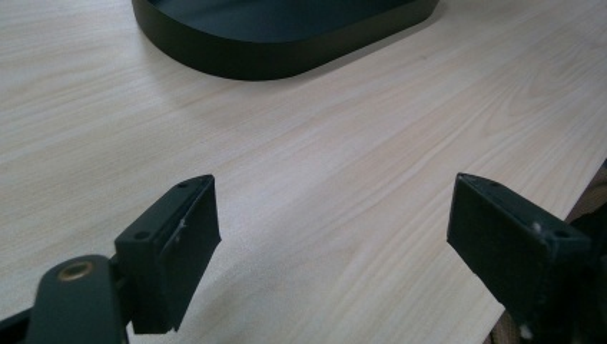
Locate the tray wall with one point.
(287,55)
